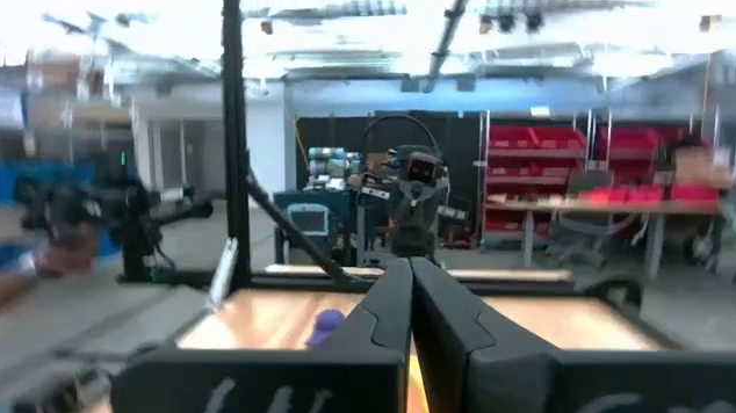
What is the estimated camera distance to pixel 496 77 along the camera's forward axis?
4861mm

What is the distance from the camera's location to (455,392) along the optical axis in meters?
0.065

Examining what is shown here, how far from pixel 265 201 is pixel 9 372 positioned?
2.202 metres

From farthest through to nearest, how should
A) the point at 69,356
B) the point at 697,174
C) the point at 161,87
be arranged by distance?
the point at 161,87
the point at 697,174
the point at 69,356

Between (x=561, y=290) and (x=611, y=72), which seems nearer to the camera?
(x=561, y=290)

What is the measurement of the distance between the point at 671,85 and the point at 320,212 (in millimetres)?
4288

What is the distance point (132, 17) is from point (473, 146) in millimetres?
3981

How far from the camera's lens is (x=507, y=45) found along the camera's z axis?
4456 millimetres

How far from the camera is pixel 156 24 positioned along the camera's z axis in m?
4.252

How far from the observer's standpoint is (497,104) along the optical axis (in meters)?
4.860

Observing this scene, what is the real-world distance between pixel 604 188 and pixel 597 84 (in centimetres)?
203.0

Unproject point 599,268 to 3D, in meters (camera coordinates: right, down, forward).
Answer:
(2.309, 0.619, 3.696)

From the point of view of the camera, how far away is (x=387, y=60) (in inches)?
192.82

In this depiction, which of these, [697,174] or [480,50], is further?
[480,50]

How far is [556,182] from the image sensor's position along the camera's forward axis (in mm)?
4034

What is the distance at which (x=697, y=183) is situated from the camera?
118.61 inches

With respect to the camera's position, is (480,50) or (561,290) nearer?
(561,290)

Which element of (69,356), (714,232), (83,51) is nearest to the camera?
(69,356)

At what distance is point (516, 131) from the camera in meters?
4.052

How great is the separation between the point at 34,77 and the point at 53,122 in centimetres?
45.0

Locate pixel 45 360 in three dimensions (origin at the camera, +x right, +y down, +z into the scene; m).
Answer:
(-1.766, 0.843, 2.047)

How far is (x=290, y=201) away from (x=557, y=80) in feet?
12.548

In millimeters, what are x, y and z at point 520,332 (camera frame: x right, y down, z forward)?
(26, 21, 63)
